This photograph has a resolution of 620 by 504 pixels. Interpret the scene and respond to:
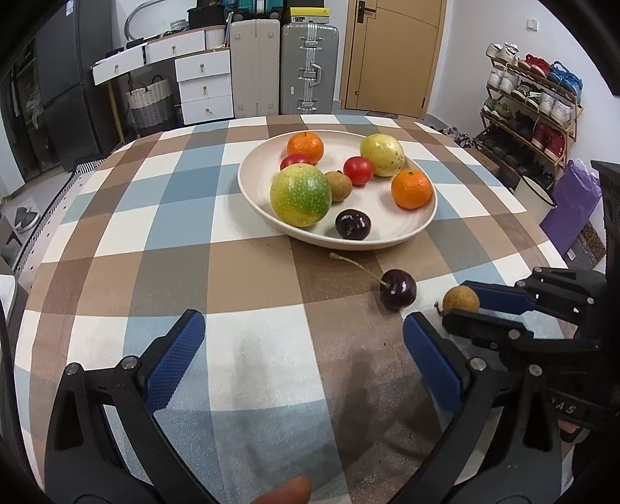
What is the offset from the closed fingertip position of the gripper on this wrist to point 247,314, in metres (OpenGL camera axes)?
(-0.043, -0.020, -0.045)

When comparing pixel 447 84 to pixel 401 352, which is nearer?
pixel 401 352

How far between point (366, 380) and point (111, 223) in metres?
0.34

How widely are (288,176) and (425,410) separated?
8.66 inches

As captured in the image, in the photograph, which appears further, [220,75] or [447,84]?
[447,84]

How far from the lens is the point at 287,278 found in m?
0.20

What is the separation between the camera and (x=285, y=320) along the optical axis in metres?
0.17

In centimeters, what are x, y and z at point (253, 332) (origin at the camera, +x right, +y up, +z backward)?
(-3.7, -6.6, -16.6)

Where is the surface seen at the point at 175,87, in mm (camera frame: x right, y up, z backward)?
(-1095, 1333, -1503)

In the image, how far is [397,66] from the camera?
1.92 metres

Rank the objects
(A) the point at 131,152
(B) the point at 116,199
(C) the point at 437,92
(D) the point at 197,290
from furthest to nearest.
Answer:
(C) the point at 437,92, (A) the point at 131,152, (B) the point at 116,199, (D) the point at 197,290

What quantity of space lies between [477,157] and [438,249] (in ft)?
5.49

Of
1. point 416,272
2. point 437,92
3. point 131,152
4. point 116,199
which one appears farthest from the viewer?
point 437,92

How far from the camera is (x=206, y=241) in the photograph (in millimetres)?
226

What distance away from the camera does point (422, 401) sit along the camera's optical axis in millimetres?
131

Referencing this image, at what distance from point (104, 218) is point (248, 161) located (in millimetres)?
224

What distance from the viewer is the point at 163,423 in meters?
0.11

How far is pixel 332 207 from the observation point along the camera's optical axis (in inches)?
10.30

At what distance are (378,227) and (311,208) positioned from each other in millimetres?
85

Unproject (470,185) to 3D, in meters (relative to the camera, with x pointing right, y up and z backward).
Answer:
(0.293, 0.101, -0.334)

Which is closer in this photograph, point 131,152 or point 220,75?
point 131,152

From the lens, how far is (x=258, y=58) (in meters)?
1.34

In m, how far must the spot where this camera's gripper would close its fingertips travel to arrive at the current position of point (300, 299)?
0.06

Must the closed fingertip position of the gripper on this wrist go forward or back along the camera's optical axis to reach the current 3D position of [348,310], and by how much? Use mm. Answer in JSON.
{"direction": "forward", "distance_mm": 55}

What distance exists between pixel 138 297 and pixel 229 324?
97 mm

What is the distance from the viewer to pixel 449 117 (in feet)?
6.88

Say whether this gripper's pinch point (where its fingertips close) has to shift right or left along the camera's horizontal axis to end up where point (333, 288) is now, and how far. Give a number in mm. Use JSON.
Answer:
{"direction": "right", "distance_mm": 26}
